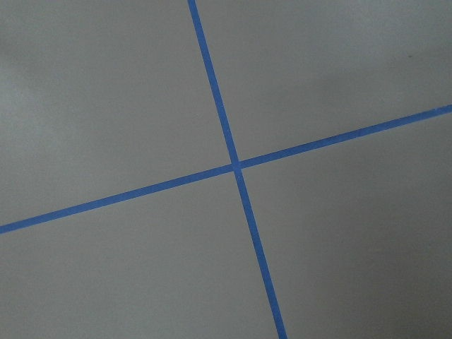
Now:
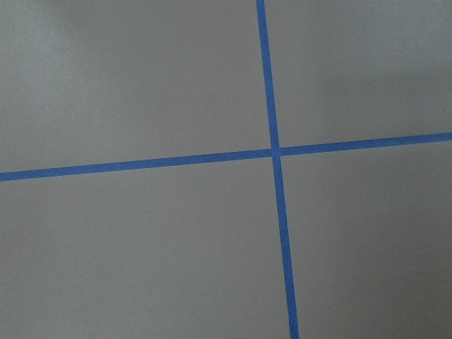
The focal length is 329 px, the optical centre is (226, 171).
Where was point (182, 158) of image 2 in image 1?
[153, 186]
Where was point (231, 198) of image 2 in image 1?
[203, 214]
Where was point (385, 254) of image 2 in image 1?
[350, 241]
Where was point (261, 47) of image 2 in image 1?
[207, 74]
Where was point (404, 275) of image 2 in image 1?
[370, 257]
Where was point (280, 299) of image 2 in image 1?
[262, 298]
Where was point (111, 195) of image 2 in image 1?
[94, 231]
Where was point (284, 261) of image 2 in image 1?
[260, 264]
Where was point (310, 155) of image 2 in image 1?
[267, 164]
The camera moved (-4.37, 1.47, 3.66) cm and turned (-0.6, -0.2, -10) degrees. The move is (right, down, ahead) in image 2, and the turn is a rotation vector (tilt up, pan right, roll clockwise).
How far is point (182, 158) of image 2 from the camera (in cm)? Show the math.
Same point in image 1: (153, 186)
Lens distortion: small
With the camera's turn undone = (153, 186) rotated by (0.6, 0.2, 10) degrees = (153, 170)
Disparity in x = 153 - 182 = -29 px
Pixels from centre = 153 - 226 = -73 px
Depth = (focal length * move right - pixels from centre * move ahead) / disparity = (329 * (-4.37) - (-73) * 3.66) / (-29) = (-1437.73 - (-267.18)) / (-29) = -1170.55 / (-29) = 40.4 cm
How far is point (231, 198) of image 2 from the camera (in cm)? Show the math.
Same point in image 1: (203, 214)
Lens distortion: small
With the camera's turn undone = (203, 214) rotated by (0.6, 0.2, 10) degrees = (197, 206)
Disparity in x = 197 - 231 = -34 px
Pixels from centre = 197 - 226 = -29 px
Depth = (focal length * move right - pixels from centre * move ahead) / disparity = (329 * (-4.37) - (-29) * 3.66) / (-34) = (-1437.73 - (-106.14)) / (-34) = -1331.59 / (-34) = 39.2 cm
